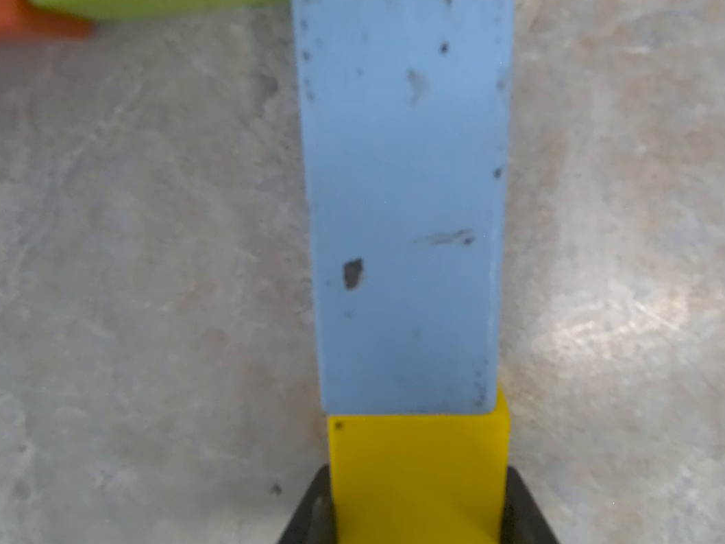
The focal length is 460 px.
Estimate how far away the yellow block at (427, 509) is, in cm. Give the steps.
Actual size: about 2.9 cm
Endpoints: (334, 509), (503, 509)
Apparent size = 503 - 334 = 169 px
Distance = focal length * actual size / apparent size = 460 * 2.9 / 169 = 7.9 cm
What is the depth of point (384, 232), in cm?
6.6
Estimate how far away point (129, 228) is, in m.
0.082
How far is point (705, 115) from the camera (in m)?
0.078
